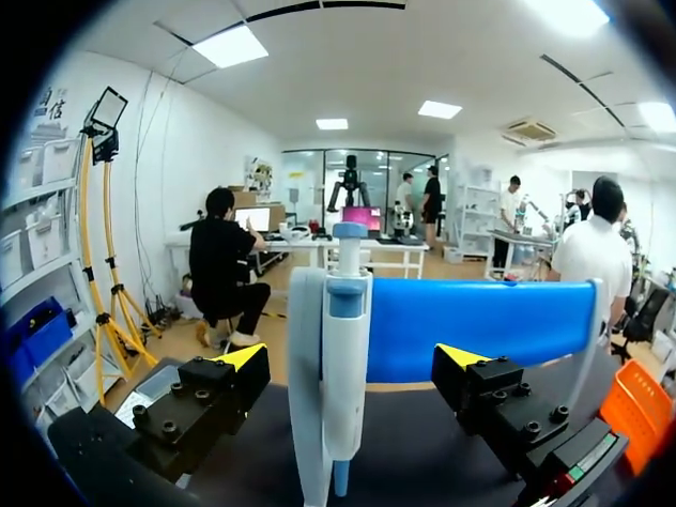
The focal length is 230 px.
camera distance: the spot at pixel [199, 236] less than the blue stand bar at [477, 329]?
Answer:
no
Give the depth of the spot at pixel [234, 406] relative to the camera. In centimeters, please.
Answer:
approx. 6.7 centimeters
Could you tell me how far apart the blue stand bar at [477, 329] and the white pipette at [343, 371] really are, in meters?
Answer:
approx. 0.093 meters
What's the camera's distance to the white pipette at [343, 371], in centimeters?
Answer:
approx. 10.5 centimeters
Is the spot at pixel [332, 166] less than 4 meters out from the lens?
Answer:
no
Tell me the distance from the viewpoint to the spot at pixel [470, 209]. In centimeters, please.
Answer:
approx. 379.8 centimeters
